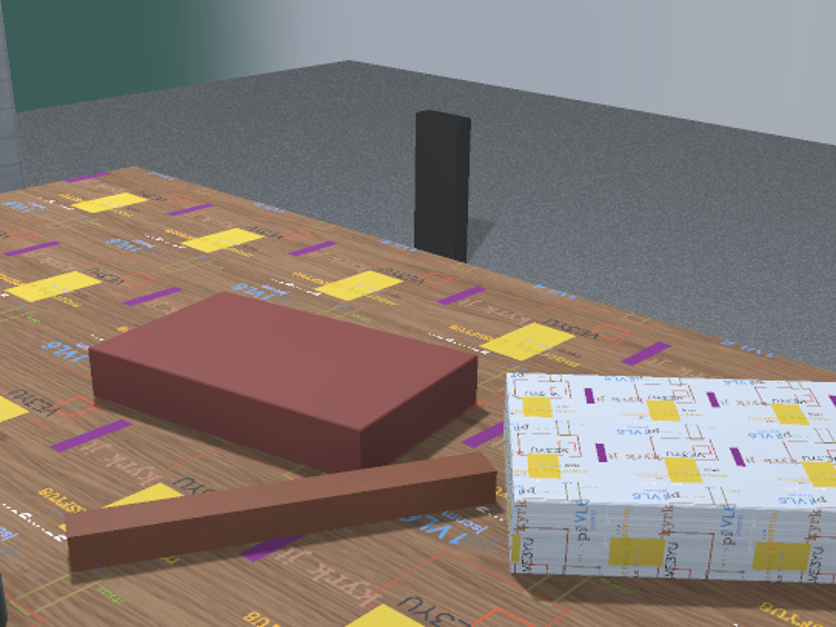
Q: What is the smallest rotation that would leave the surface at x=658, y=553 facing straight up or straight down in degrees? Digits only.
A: 90
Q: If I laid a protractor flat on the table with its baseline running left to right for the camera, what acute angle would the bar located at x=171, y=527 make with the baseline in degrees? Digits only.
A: 19
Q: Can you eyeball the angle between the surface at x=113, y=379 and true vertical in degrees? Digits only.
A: 0
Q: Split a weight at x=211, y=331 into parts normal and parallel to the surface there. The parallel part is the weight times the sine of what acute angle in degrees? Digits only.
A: 0
